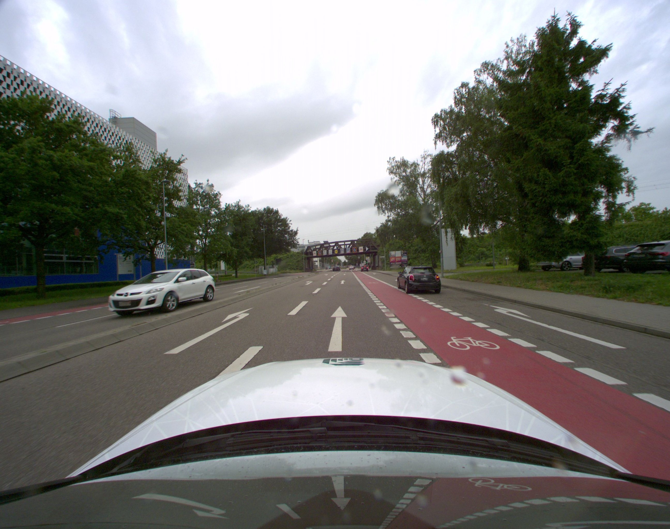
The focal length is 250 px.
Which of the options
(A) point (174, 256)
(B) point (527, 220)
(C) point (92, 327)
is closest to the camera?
(C) point (92, 327)

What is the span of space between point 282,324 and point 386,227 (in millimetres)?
32466

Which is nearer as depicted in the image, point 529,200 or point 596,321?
point 596,321

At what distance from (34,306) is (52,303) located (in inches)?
40.2

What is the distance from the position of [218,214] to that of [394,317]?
1383 inches

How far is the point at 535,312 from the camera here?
24.8ft

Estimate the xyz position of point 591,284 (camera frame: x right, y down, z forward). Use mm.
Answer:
(10011, 839, 9986)

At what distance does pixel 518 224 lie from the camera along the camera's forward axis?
42.0 feet

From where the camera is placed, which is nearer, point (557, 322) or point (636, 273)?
point (557, 322)

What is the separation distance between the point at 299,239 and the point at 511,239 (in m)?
46.3

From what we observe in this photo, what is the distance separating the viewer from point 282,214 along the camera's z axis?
59461mm

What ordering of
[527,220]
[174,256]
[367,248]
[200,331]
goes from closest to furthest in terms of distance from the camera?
1. [200,331]
2. [527,220]
3. [174,256]
4. [367,248]

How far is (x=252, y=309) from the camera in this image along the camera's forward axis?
8.92m

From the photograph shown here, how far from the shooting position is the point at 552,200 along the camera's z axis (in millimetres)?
10590

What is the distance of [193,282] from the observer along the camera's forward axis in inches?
430

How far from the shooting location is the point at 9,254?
1959cm

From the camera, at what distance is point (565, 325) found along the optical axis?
5.97m

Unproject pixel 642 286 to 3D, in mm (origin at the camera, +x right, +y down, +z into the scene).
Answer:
(9902, 768, 8188)

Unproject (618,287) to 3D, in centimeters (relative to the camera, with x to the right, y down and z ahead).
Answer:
(981, 84, 882)

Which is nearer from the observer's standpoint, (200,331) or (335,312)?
(200,331)

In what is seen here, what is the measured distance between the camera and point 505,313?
7.37m

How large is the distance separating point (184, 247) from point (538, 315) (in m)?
35.4

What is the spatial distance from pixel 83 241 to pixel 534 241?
3807cm
